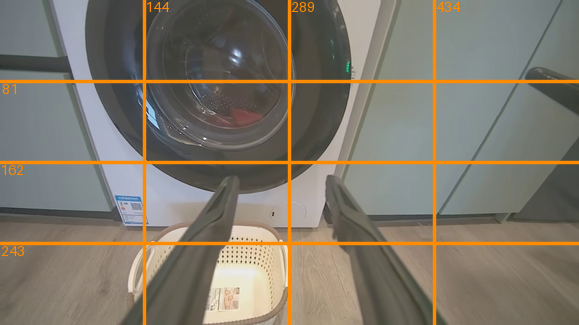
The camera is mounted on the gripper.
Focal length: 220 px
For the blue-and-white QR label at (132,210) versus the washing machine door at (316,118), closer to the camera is the washing machine door.
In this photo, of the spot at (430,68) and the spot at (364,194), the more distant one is the spot at (364,194).
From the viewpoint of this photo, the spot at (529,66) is 21.1 in away.
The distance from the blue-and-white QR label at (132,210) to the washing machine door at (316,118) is 22.9 in.
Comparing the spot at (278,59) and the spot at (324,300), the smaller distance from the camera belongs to the spot at (278,59).
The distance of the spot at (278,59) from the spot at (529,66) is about 25.8 in.
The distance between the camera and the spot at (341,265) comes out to 26.0 in.
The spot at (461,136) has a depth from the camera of 24.7 in.
